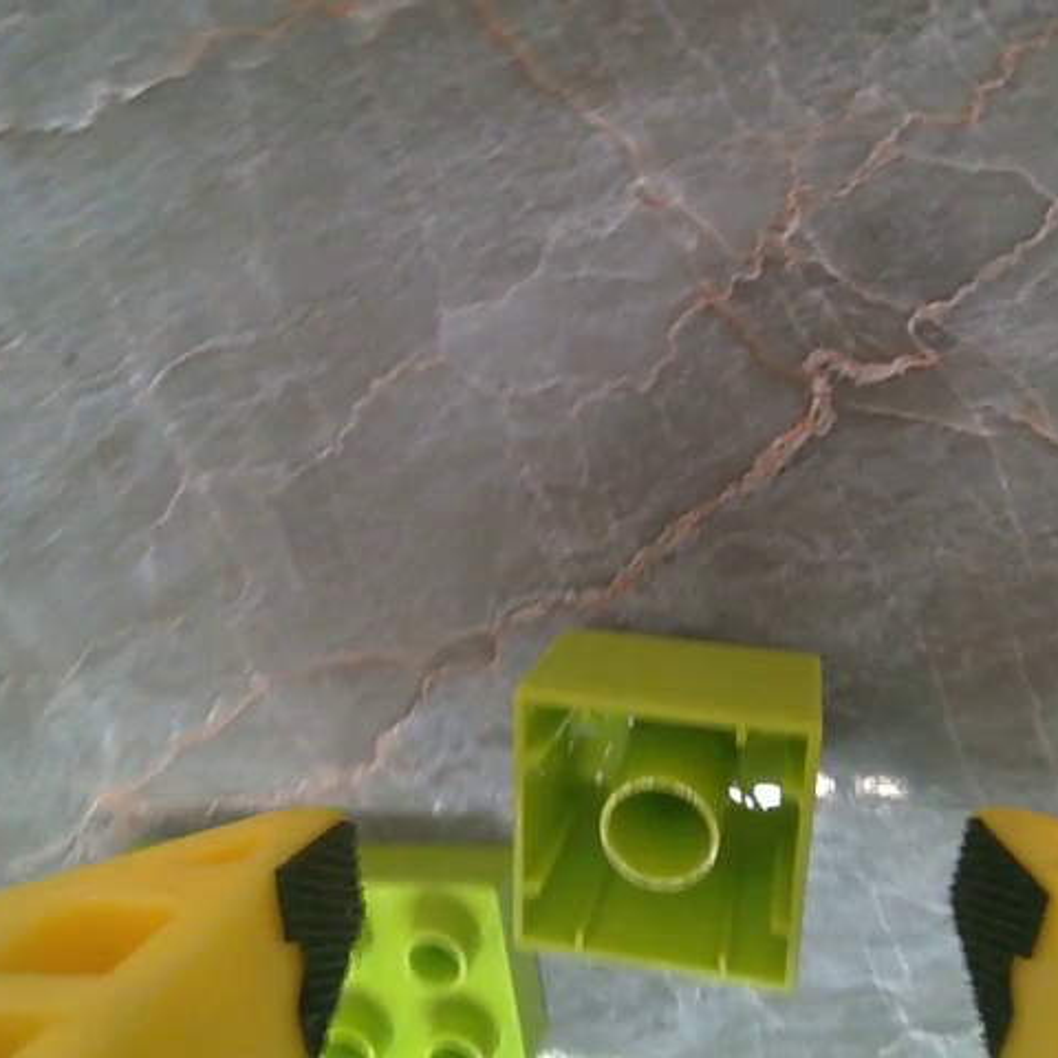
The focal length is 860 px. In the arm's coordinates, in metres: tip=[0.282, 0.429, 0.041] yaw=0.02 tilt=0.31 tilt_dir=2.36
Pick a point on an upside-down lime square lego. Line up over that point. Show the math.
Upside-down lime square lego: pixel (666, 805)
Spot straight below the gripper: (656, 845)
Error right in the image ≈ 0.000 m
Error up in the image ≈ 0.002 m
Image right, in the arm's axes = (cos(yaw), sin(yaw)) = (cos(0.02), sin(0.02)) = (1.000, 0.020)
Image up, in the arm's axes = (-sin(yaw), cos(yaw)) = (-0.020, 1.000)
Move = error right × image right + error up × image up = 0.000 × (1.000, 0.020) + 0.002 × (-0.020, 1.000) = (0.000, 0.002) m
New position = tip + move = (0.282, 0.429) + (0.000, 0.002) = (0.282, 0.431) m
Distance to move = √(0.000² + 0.002²) = 0.002 m
Lined up already (within 0.02 m)? 0.002 < 0.02, so yes
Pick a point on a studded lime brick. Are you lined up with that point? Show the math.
Studded lime brick: pixel (435, 970)
Spot straight below the gripper: (656, 845)
Error right in the image ≈ -0.033 m
Error up in the image ≈ -0.029 m
Image right, in the arm's axes = (cos(yaw), sin(yaw)) = (cos(0.02), sin(0.02)) = (1.000, 0.020)
Image up, in the arm's axes = (-sin(yaw), cos(yaw)) = (-0.020, 1.000)
Move = error right × image right + error up × image up = -0.033 × (1.000, 0.020) + (-0.029) × (-0.020, 1.000) = (-0.032, -0.030) m
New position = tip + move = (0.282, 0.429) + (-0.032, -0.030) = (0.250, 0.399) m
Distance to move = √((-0.032)² + (-0.030)²) = 0.044 m
Lined up (within 0.02 m)? 0.044 ≥ 0.02, so no
